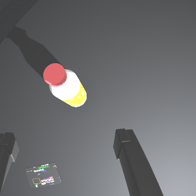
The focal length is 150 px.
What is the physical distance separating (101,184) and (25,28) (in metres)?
0.480

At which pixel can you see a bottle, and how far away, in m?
[65, 85], 0.202 m

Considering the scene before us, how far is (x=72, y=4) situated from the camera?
1.274ft

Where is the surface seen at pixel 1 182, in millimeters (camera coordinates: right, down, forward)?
(-59, 55, 69)

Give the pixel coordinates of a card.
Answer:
[43,175]

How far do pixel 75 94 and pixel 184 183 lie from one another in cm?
33.7

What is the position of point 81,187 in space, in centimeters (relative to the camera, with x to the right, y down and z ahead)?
(-2.9, 20.4, 29.3)

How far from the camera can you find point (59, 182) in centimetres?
29.6

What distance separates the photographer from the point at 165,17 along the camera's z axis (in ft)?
1.195

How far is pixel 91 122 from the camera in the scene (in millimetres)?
321

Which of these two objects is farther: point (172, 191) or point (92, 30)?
point (92, 30)

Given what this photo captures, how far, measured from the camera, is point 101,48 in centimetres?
35.3

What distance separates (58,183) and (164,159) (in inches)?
9.81

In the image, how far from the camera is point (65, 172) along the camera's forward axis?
301 millimetres

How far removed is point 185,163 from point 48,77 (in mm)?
352

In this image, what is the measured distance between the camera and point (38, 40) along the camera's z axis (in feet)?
1.210

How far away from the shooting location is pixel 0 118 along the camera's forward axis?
1.090 feet
